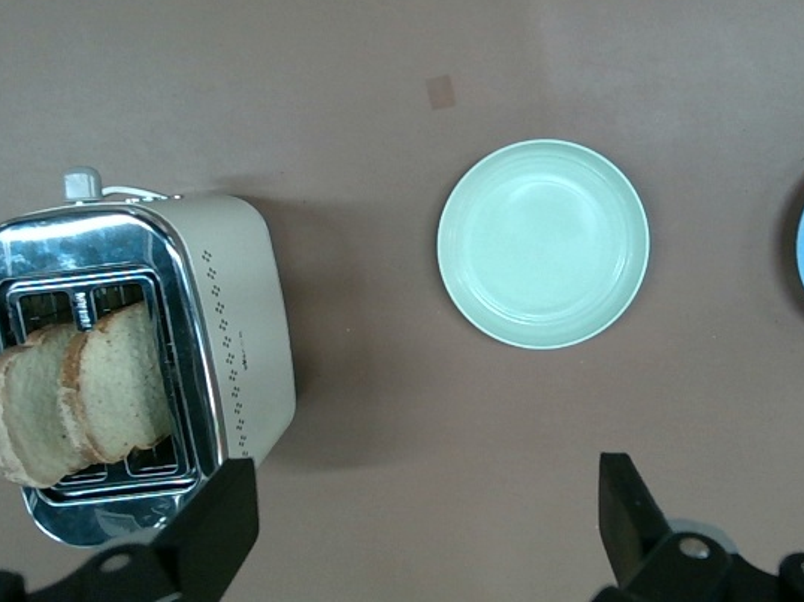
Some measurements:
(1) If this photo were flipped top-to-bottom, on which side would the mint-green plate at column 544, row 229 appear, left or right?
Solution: Right
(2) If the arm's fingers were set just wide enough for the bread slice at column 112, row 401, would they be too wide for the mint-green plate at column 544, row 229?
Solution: No
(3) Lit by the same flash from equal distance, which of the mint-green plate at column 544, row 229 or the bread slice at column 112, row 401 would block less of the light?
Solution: The bread slice
